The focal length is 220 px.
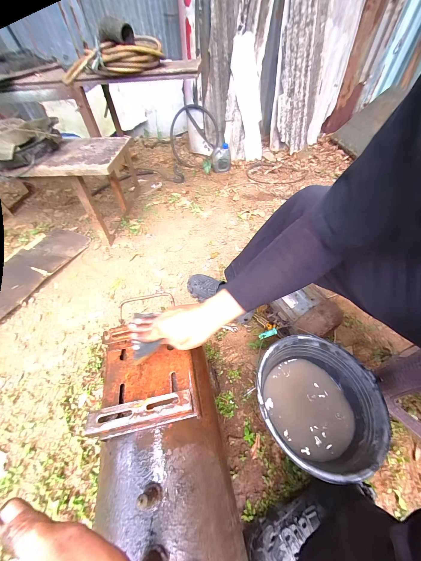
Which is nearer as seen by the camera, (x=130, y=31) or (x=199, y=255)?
(x=130, y=31)

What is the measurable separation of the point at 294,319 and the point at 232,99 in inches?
58.72

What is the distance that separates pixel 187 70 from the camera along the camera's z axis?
79.5 centimetres

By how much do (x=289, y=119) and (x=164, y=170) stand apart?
3.000 ft

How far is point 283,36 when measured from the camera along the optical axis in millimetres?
1040

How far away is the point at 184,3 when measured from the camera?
113.6cm

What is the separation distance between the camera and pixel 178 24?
124.2cm

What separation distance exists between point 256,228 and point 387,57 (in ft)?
3.788

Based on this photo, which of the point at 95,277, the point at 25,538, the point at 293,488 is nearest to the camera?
the point at 25,538

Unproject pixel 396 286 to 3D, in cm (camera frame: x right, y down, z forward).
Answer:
(32.2, 1.0, 37.9)

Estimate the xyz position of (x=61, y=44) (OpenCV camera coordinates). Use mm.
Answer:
(-861, -1361, 1264)

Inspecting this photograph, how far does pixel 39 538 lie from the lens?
13.8 centimetres

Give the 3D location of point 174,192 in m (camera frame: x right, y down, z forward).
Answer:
(-0.230, -0.568, 1.418)

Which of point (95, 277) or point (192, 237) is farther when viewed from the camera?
point (192, 237)

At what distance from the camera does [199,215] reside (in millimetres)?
1262

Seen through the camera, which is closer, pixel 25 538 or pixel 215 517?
pixel 25 538

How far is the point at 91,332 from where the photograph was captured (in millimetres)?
818

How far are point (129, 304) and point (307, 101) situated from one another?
5.243 ft

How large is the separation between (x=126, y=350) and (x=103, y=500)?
229 mm

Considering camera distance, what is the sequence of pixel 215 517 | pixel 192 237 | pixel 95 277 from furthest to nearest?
pixel 192 237, pixel 95 277, pixel 215 517

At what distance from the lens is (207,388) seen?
0.479 meters

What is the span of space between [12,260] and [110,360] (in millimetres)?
922

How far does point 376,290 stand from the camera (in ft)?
1.331
